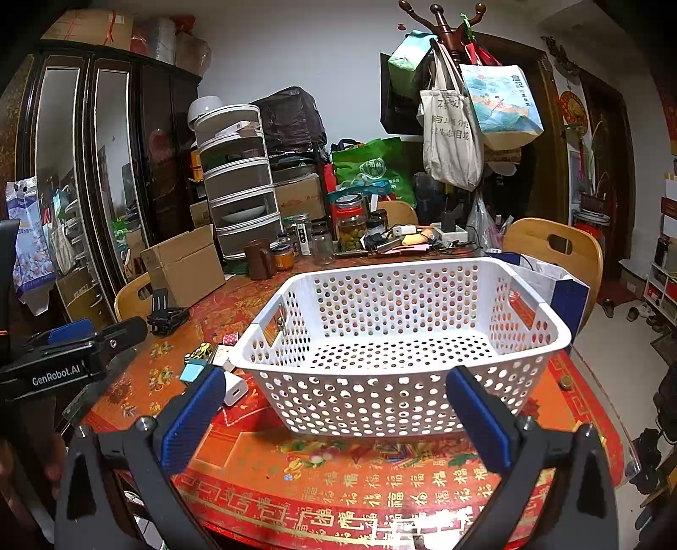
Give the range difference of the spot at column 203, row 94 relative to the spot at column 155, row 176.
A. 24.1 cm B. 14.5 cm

A

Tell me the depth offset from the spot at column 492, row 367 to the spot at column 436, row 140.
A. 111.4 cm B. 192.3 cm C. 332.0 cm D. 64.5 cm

D

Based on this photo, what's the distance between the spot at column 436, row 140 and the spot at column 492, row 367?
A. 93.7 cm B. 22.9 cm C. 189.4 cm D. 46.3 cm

A

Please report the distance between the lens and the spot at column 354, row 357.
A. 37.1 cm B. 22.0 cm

A

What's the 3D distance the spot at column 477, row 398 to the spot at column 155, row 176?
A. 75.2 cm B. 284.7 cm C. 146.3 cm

C

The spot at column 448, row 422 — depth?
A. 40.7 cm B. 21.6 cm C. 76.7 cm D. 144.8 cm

B

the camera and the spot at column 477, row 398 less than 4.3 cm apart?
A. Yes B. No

B

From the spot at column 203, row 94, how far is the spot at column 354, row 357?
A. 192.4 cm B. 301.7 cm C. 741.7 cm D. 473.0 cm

A

